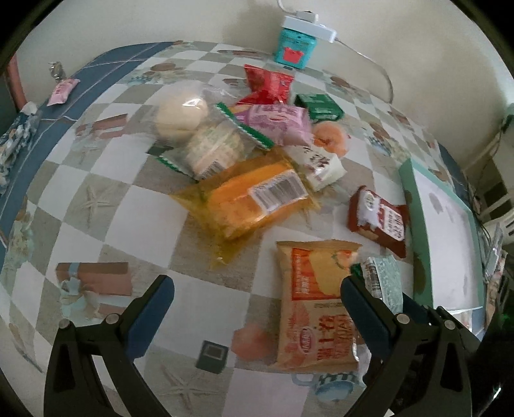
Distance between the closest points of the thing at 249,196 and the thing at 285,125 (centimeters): 1 cm
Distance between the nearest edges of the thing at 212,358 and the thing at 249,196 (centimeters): 6 cm
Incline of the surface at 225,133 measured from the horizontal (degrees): 20°
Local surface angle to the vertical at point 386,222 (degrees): 85°
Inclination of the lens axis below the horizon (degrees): 61°
